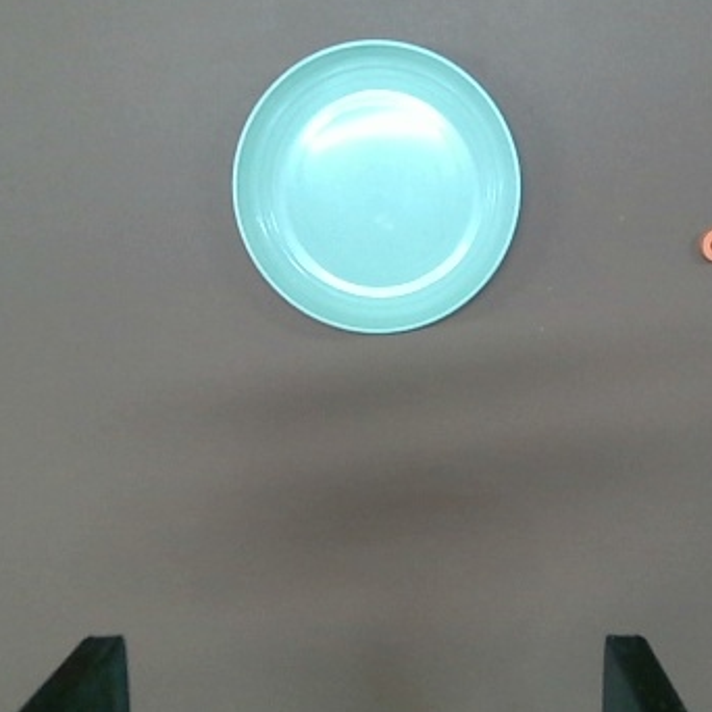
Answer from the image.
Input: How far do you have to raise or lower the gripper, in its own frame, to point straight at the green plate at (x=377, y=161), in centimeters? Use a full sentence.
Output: The up/down offset of the green plate at (x=377, y=161) from the tool axis, in gripper coordinates, is 15.8cm up.
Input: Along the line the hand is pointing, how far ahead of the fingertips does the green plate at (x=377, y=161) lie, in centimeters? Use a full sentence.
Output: The gripper's remaining advance to be level with the green plate at (x=377, y=161) is 42.0cm.
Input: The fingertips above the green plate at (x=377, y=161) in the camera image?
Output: No.
